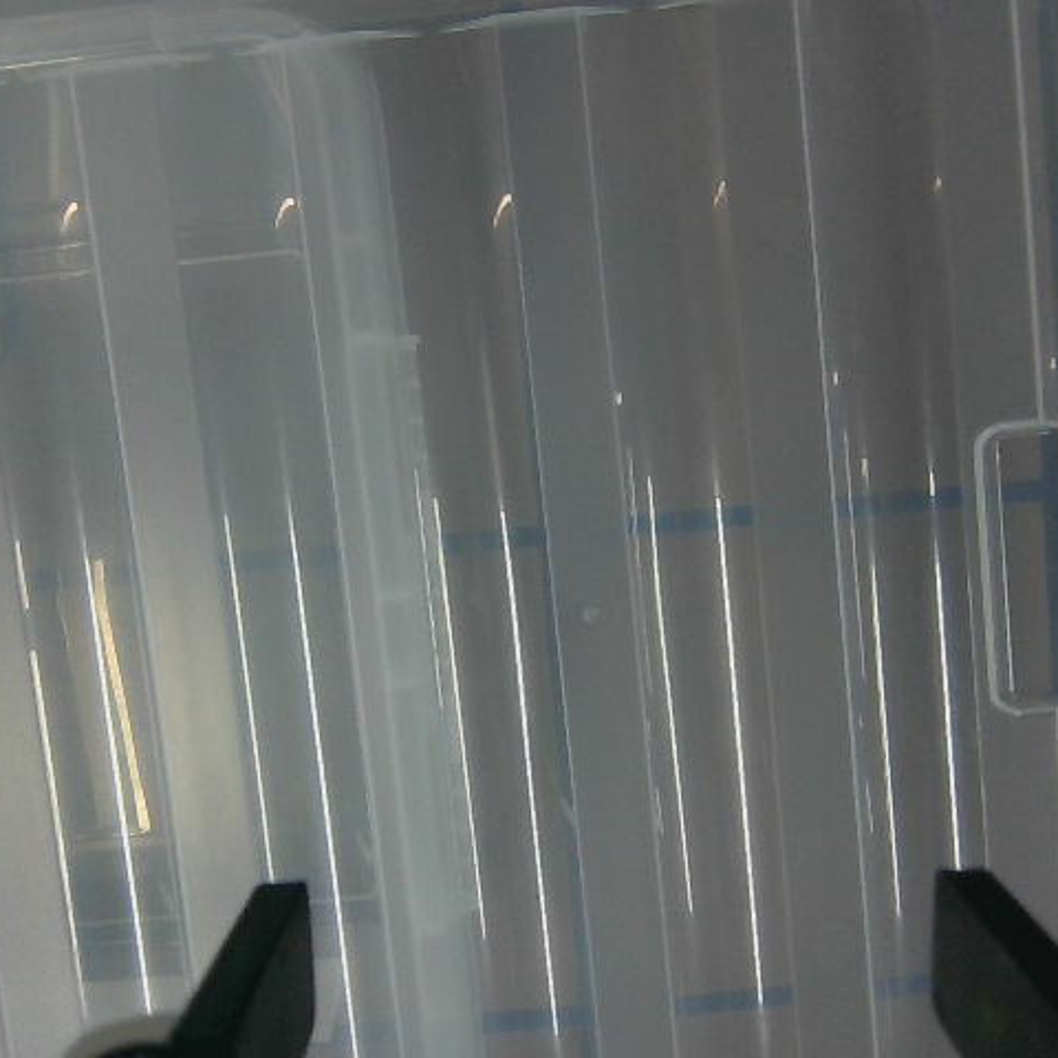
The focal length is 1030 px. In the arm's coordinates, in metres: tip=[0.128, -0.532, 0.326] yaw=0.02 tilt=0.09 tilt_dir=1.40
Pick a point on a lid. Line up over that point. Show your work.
Lid: at (580, 554)
Spot straight below the gripper: (556, 637)
Error right in the image ≈ 0.013 m
Error up in the image ≈ 0.040 m
Image right, in the arm's axes = (cos(yaw), sin(yaw)) = (cos(0.02), sin(0.02)) = (1.000, 0.020)
Image up, in the arm's axes = (-sin(yaw), cos(yaw)) = (-0.020, 1.000)
Move = error right × image right + error up × image up = 0.013 × (1.000, 0.020) + 0.040 × (-0.020, 1.000) = (0.012, 0.040) m
Target = tip + move = (0.128, -0.532) + (0.012, 0.040) = (0.140, -0.492) m
Distance to move = √(0.012² + 0.040²) = 0.042 m
Lined up before the move (within 0.02 m)? 0.042 ≥ 0.02, so no
